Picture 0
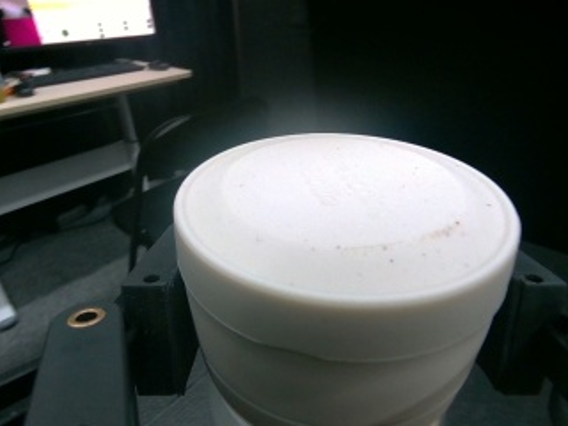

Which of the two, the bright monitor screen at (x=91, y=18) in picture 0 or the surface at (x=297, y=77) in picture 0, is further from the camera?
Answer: the bright monitor screen at (x=91, y=18) in picture 0
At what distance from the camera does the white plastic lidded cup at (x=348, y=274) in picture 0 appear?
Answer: 2.2 inches
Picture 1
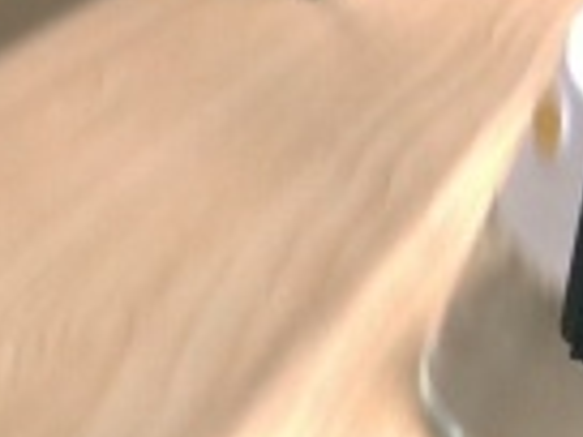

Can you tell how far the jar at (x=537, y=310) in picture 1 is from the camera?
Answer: 9.4 inches
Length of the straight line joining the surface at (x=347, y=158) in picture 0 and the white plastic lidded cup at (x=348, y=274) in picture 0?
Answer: 1.5 inches
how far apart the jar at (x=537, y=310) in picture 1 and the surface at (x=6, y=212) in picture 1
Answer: 7.0 inches
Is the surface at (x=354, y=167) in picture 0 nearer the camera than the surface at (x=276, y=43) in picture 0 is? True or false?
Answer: true
